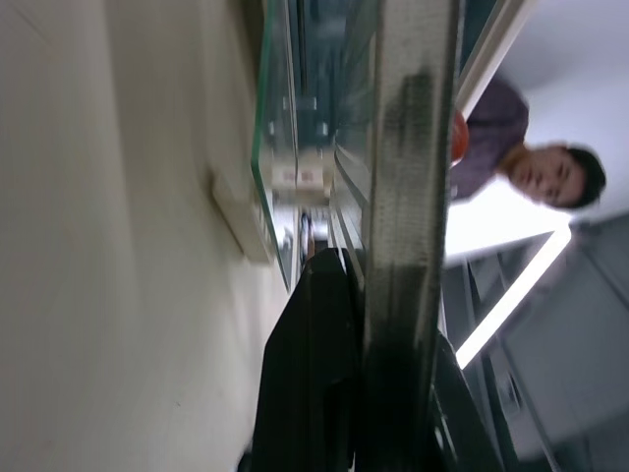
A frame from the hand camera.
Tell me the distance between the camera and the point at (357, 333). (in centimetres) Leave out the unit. 6.2
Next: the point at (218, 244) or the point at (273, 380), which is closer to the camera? point at (273, 380)
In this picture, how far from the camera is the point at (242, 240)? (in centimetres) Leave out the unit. 26.1
